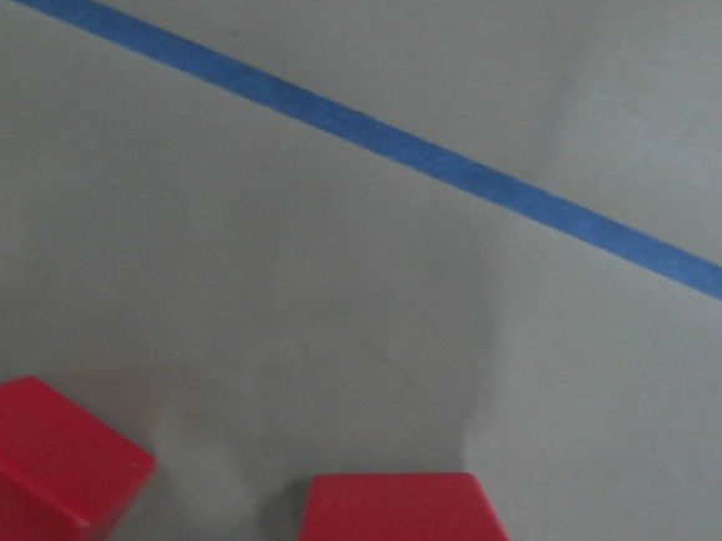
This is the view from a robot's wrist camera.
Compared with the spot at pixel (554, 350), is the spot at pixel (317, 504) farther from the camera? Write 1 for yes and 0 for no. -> 0
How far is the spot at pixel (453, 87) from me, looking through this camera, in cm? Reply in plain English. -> Approximately 18.8 cm.
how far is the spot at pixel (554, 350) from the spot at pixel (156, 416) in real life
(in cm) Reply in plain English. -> They're about 12.8 cm apart.
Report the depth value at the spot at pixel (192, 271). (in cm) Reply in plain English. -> Around 18.4 cm.
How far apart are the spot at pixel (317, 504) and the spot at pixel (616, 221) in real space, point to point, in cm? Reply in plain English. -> Somewhere around 12.7 cm.
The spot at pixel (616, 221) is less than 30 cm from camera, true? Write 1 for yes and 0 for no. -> 1
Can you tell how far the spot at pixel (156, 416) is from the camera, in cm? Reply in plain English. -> Close to 18.2 cm.
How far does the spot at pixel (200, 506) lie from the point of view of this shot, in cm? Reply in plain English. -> 18.2 cm, roughly.
